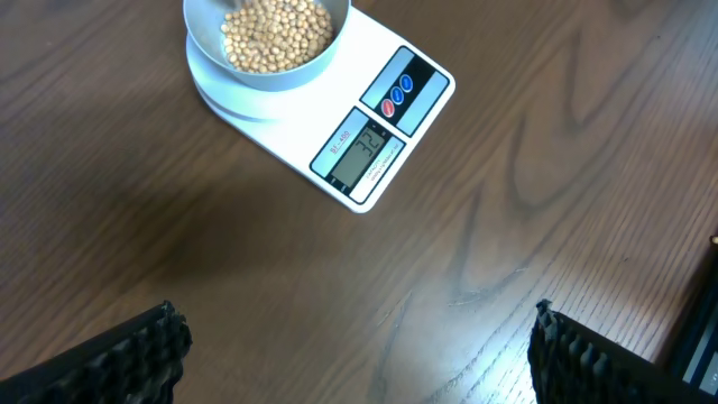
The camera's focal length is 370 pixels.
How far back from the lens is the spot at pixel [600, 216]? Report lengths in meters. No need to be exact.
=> 0.32
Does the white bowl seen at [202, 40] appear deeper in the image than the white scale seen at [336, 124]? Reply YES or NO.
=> NO
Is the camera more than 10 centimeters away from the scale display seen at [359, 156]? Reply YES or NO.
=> YES
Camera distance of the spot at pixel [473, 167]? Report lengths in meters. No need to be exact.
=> 0.33
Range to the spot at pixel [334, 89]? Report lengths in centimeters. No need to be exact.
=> 31
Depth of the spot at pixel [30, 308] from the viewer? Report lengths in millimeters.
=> 290
